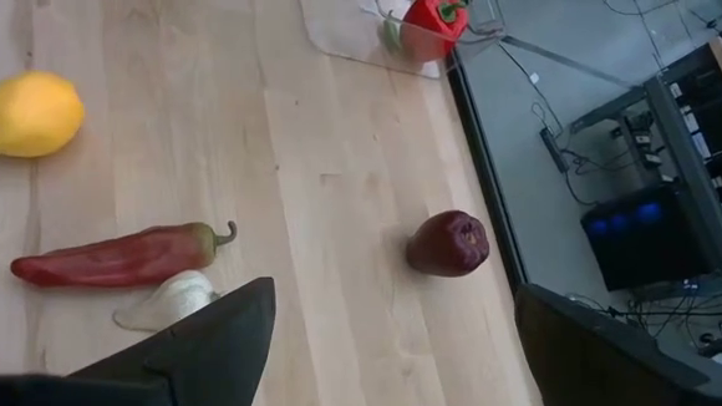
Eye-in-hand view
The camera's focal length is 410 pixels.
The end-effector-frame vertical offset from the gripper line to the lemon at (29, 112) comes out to 3.3 centimeters up.
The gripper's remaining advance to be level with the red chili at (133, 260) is 15.8 centimeters.
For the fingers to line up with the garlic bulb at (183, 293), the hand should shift 13.7 centimeters left.
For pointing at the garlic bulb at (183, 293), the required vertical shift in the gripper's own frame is down.
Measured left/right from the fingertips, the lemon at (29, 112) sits 22.9 centimeters left.
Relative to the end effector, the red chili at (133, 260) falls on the left.
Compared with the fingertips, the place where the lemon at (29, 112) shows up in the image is higher.
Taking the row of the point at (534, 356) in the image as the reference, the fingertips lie above it.
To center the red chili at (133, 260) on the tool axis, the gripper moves 17.1 centimeters left and 6.6 centimeters down.
